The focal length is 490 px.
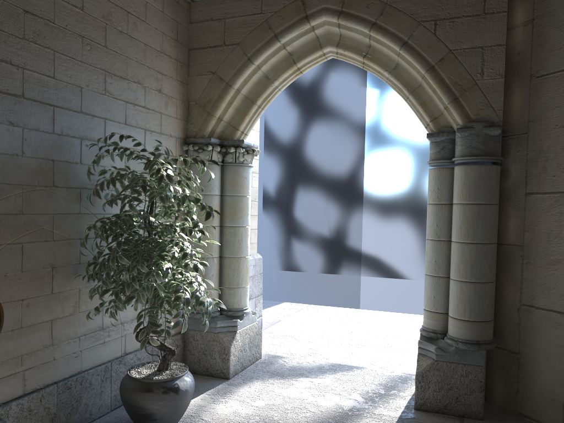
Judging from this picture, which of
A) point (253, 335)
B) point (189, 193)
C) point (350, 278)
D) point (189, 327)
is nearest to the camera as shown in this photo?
point (189, 193)

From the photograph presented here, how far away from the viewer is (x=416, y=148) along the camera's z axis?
15.8ft

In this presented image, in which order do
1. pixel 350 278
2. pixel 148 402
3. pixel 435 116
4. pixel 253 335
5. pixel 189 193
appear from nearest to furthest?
1. pixel 148 402
2. pixel 189 193
3. pixel 435 116
4. pixel 253 335
5. pixel 350 278

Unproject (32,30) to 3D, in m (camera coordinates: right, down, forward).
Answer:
(-1.18, -0.97, 2.31)

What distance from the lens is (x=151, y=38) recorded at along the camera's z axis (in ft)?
10.4

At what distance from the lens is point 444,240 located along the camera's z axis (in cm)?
314

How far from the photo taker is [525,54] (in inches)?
116

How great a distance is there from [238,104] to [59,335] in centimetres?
199

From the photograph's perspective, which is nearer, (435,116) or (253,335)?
(435,116)

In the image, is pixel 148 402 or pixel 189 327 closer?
pixel 148 402

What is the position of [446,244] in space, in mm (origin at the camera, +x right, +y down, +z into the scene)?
(1042, 67, 3092)

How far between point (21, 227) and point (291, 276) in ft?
25.5

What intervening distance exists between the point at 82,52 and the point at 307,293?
7.63 m

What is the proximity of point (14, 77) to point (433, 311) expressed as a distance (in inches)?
105

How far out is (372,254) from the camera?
5.01 metres

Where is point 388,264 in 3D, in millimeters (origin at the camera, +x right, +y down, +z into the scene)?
(1076, 309, 4953)

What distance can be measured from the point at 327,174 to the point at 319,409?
2.75m

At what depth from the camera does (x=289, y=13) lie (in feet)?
10.8

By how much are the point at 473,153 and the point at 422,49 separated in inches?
28.1

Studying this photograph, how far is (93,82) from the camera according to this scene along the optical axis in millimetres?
2698

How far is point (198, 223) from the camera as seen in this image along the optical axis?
8.18 feet

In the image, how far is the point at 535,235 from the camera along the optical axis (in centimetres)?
287

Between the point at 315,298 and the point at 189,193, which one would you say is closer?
the point at 189,193
